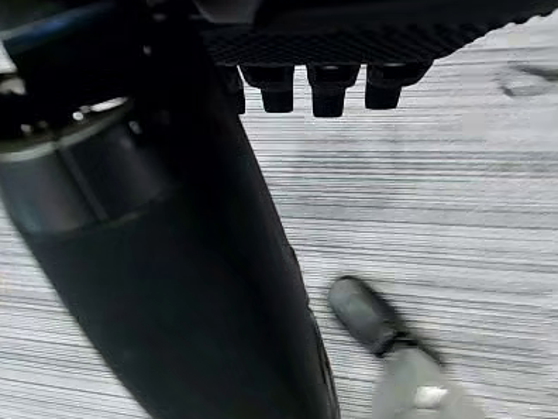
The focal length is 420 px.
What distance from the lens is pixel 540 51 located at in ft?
1.899

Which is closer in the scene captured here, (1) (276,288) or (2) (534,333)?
(1) (276,288)

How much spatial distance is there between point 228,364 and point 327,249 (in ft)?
1.907

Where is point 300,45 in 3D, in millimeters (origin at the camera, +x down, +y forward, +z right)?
(-28, 71, 4)

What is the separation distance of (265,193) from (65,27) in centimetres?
3.4

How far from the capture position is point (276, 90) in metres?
0.133

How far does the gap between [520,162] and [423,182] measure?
135mm

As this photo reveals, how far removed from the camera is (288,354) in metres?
0.067

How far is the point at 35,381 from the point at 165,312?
815mm

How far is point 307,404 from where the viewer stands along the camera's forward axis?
7.5 cm

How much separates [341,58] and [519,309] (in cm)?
60.3

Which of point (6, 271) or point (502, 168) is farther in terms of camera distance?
point (6, 271)

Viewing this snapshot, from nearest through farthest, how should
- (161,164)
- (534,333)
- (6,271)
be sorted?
(161,164)
(534,333)
(6,271)

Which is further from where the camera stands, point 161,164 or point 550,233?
point 550,233

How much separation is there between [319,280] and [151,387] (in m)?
0.585

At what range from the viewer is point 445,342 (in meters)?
0.587

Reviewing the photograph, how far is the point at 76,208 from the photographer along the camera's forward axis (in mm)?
48

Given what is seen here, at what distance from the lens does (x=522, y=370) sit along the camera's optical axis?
0.560m

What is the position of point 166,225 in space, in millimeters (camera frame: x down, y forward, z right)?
(2, 51, -13)

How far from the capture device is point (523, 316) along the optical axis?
0.564 m

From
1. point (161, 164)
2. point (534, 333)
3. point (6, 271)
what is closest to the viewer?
point (161, 164)

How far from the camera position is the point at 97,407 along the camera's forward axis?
2.284ft

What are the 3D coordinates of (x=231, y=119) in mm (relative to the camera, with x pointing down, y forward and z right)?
(-13, 60, -7)
